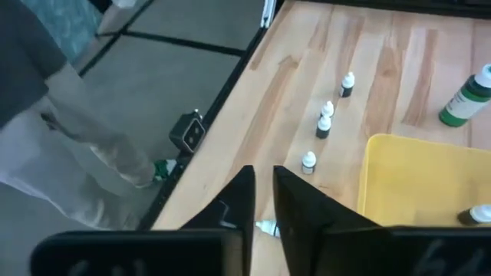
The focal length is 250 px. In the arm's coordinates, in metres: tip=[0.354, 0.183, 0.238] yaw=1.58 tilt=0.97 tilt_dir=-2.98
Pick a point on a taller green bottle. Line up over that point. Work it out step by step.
Taller green bottle: at (466, 97)
Going straight down, the gripper lands at: (294, 259)
Offset right in the image ≈ 0.243 m
Offset up in the image ≈ 0.178 m
Image right, in the arm's axes = (cos(yaw), sin(yaw)) = (cos(1.58), sin(1.58)) = (-0.009, 1.000)
Image up, in the arm's axes = (-sin(yaw), cos(yaw)) = (-1.000, -0.009)
Move = offset right × image right + offset up × image up = 0.243 × (-0.009, 1.000) + 0.178 × (-1.000, -0.009) = (-0.180, 0.241) m
Goal = tip + move = (0.354, 0.183) + (-0.180, 0.241) = (0.174, 0.424) m
Distance to move = √((-0.180)² + 0.241²) = 0.301 m
Lined up to begin with (within 0.02 m)? 0.301 ≥ 0.02, so no
